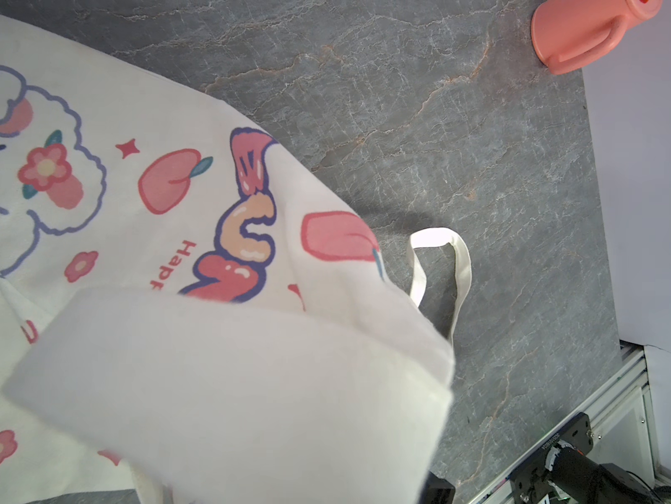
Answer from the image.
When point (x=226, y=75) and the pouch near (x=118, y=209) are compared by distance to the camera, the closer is the pouch near (x=118, y=209).
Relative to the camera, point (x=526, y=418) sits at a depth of 0.453 m.
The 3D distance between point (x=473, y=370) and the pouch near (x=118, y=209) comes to 0.463 m.
